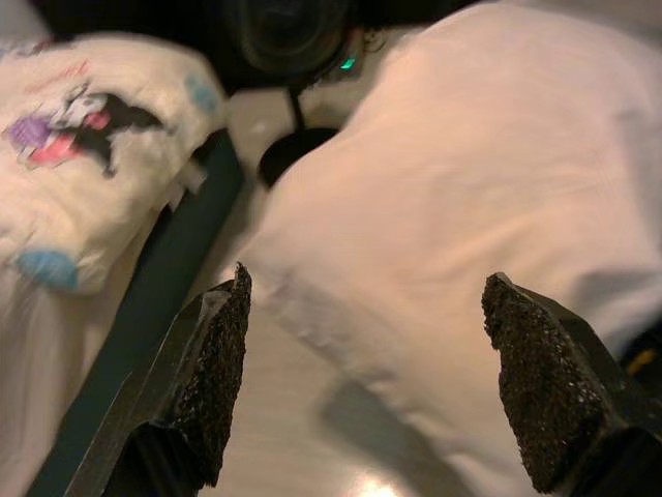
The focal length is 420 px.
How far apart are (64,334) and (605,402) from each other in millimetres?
731

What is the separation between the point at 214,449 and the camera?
7.8cm

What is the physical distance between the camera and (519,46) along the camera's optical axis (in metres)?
0.40

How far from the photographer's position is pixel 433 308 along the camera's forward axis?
0.30m

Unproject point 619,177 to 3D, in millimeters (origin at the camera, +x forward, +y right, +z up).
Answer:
(302, 207, 47)

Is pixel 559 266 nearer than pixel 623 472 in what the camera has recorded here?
No

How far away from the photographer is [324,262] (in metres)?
0.34

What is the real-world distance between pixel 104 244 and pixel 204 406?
0.63 meters

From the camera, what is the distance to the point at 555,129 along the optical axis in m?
0.33

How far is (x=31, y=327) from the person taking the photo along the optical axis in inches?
23.48

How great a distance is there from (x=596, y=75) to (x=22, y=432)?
31.73 inches

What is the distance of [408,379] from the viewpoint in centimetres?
30.8

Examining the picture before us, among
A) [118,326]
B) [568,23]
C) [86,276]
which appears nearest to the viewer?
[568,23]

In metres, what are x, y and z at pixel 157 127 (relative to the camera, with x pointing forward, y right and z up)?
(0.753, -0.311, 0.205)

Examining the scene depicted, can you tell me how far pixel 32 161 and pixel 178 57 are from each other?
1.229ft

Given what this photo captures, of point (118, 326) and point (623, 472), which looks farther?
point (118, 326)

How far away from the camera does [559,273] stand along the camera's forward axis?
282mm

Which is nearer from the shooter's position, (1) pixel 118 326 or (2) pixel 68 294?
(2) pixel 68 294

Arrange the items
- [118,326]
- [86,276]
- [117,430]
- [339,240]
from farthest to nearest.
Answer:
[118,326] > [86,276] > [339,240] > [117,430]

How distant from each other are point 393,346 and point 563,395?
0.781ft

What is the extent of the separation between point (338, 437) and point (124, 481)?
80.4 centimetres

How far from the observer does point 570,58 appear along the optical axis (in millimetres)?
378

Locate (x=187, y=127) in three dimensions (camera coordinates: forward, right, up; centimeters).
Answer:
(80.4, -27.5, 21.9)
